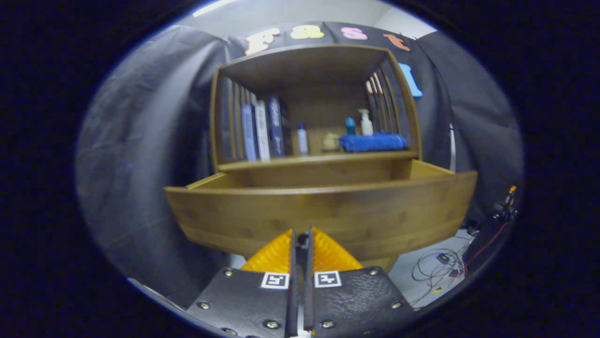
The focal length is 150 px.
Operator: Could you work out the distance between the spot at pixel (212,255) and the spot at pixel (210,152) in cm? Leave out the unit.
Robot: 62.8
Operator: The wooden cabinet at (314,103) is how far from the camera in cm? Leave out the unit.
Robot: 61.8
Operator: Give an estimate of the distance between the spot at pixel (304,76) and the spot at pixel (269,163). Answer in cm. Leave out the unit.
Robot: 45.2
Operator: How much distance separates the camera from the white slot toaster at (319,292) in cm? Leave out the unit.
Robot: white slot toaster not found
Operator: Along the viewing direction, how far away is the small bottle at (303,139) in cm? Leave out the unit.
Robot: 56.0
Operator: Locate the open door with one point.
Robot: no open door in this image
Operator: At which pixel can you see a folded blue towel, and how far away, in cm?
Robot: (372,142), 35.3 cm
